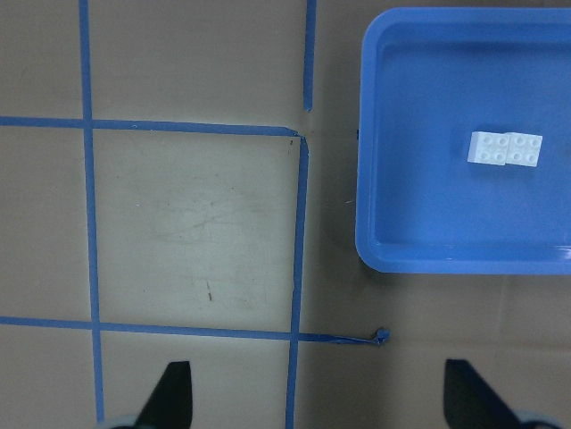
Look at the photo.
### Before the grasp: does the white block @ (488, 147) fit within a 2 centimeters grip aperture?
nope

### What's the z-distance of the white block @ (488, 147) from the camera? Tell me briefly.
The white block @ (488, 147) is at a depth of 42.8 centimeters.

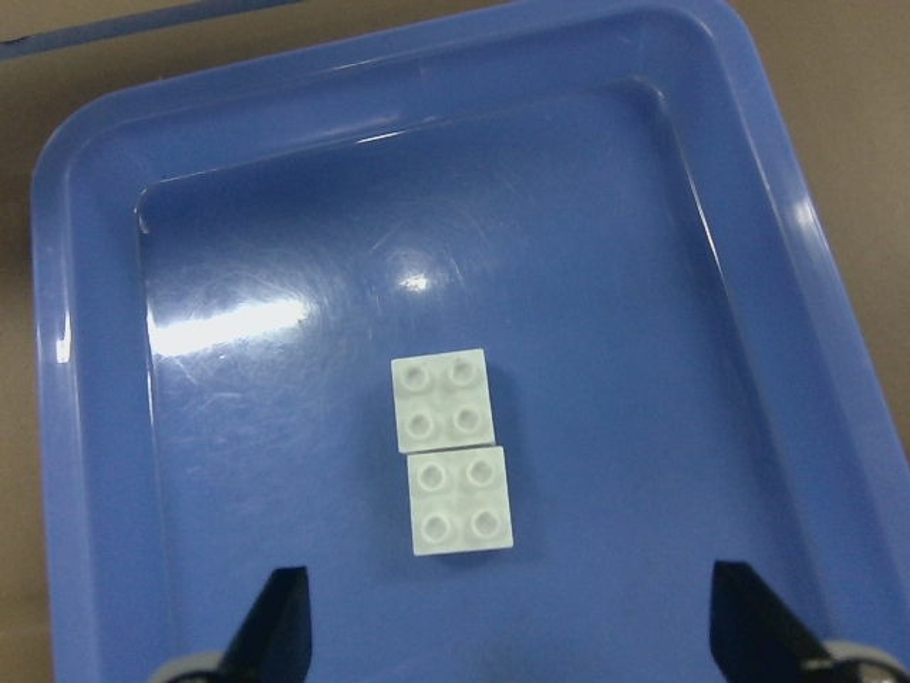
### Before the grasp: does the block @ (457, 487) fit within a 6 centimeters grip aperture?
yep

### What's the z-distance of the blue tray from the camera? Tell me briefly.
The blue tray is at a depth of 25.8 centimeters.

